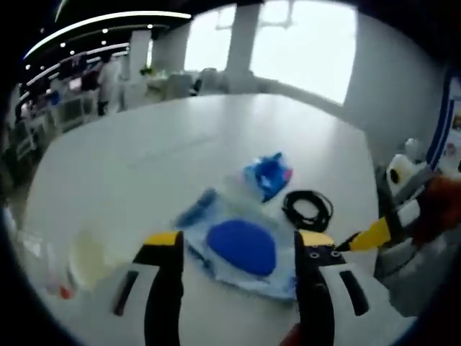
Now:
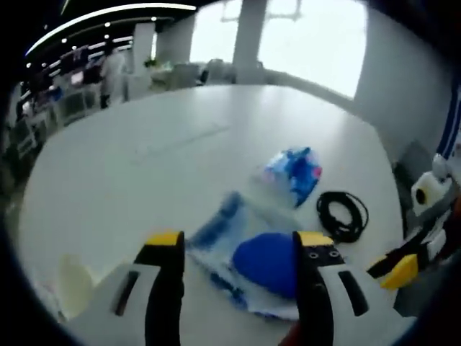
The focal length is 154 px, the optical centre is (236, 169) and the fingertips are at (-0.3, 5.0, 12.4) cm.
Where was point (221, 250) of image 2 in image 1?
[198, 231]
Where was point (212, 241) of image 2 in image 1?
[191, 224]
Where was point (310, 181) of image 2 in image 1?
[280, 181]
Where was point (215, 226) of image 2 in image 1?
[193, 213]
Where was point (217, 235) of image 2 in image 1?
[195, 220]
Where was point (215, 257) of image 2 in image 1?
[192, 236]
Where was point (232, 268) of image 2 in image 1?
[205, 244]
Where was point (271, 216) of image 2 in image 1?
[242, 208]
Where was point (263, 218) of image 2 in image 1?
[235, 209]
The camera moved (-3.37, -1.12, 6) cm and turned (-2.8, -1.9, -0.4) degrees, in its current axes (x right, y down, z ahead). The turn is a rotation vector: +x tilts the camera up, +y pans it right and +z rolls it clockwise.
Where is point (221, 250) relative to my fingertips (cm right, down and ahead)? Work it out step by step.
Same point in image 1: (198, 231)
Lens distortion: too large to triangulate
Depth ≈ 15.7 cm
Right of the camera ≈ -1.7 cm
Down from the camera ≈ 9.2 cm
From the fingertips = (right, down, depth) - fingertips = (-1.7, 9.2, 15.7) - (-0.3, 5.0, 12.4) = (-1.4, 4.2, 3.3) cm
If I closed now, would that point be between the fingertips? no
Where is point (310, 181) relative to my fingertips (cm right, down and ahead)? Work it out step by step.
Same point in image 1: (280, 181)
Lens distortion: too large to triangulate
Depth ≈ 26.4 cm
Right of the camera ≈ 14.0 cm
Down from the camera ≈ 2.2 cm
From the fingertips = (right, down, depth) - fingertips = (14.0, 2.2, 26.4) - (-0.3, 5.0, 12.4) = (14.3, -2.8, 14.0) cm
If I closed now, would that point be between the fingertips? no
